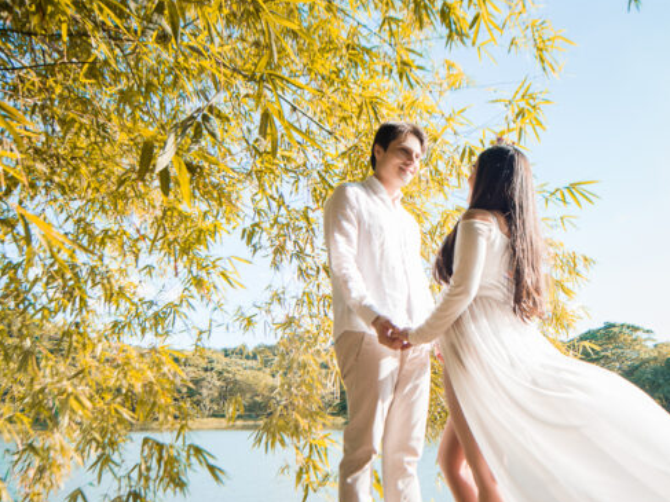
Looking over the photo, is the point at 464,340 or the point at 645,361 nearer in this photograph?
the point at 464,340

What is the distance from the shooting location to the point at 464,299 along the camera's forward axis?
164cm

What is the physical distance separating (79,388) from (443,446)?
4.21 ft

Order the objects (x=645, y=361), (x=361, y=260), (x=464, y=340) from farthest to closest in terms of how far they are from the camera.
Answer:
(x=645, y=361)
(x=361, y=260)
(x=464, y=340)

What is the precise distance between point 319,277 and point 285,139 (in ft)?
2.40

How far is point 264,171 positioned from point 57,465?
143 cm

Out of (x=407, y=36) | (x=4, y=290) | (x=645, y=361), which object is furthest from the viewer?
(x=645, y=361)

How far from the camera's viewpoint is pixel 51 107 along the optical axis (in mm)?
2388

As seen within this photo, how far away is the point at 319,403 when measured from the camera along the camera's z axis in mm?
3004

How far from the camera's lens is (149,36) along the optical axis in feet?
7.07

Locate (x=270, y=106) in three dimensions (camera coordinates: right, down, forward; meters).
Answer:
(-0.15, -0.35, 1.62)

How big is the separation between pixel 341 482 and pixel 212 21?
4.57ft

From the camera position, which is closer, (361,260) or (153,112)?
(361,260)

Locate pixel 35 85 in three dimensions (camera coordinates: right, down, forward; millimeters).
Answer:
(-1015, -554, 2389)

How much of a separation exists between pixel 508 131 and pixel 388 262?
1439 millimetres

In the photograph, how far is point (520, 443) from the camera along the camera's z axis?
148 centimetres

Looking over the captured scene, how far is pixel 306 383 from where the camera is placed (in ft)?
9.95

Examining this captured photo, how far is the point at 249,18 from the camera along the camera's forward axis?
2157mm

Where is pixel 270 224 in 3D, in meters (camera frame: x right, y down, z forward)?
(-0.30, -0.12, 3.21)

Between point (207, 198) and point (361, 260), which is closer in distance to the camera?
point (361, 260)

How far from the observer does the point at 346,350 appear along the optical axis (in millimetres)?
1911

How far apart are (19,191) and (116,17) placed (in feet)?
3.26

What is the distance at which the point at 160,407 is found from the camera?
240 centimetres
